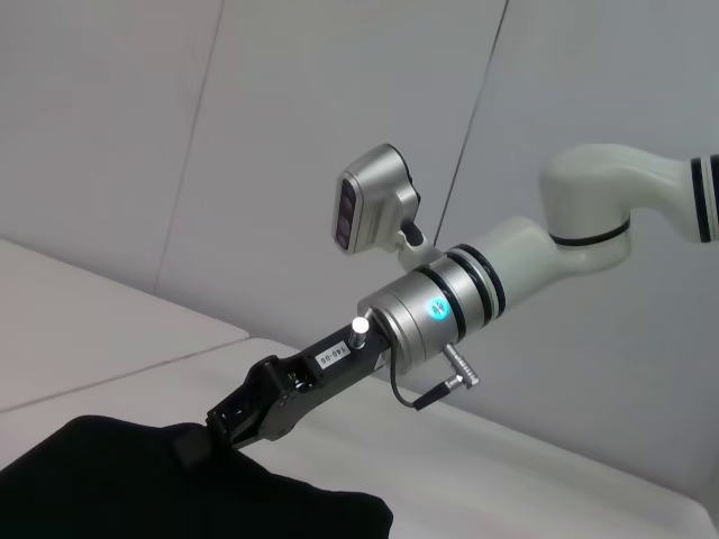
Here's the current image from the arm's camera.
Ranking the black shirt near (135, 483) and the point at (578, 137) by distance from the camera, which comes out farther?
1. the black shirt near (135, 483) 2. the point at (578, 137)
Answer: 2
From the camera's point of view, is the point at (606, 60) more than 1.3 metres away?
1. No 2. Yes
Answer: 1
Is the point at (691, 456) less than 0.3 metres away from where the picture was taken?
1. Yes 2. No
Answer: 2
